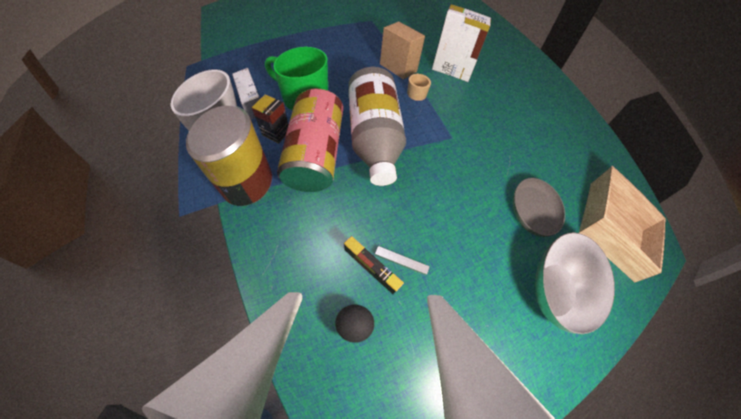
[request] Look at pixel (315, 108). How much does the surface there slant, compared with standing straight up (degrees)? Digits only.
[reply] 83
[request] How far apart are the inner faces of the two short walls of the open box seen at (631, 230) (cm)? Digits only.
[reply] 14
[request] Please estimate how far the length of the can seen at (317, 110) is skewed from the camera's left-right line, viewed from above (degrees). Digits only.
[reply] 87
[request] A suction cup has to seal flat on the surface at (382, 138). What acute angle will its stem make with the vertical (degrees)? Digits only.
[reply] 32
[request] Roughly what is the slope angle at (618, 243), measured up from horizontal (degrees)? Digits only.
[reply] 90
